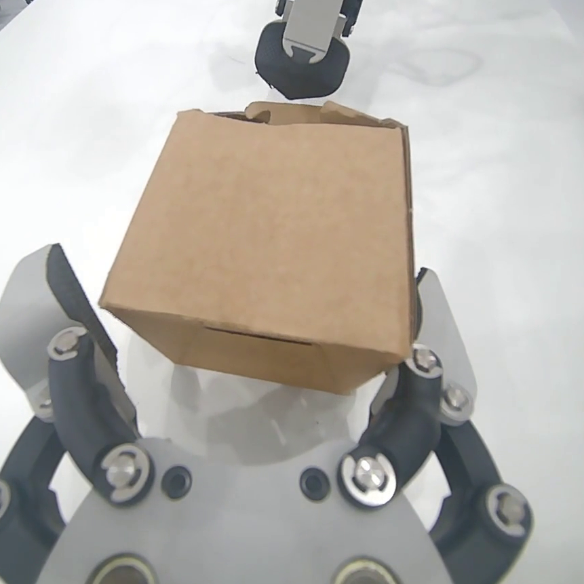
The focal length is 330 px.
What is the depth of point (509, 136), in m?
0.212
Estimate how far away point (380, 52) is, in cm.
27.0
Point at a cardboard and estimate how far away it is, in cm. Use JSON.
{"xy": [266, 252], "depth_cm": 8.5}
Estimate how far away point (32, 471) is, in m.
0.070
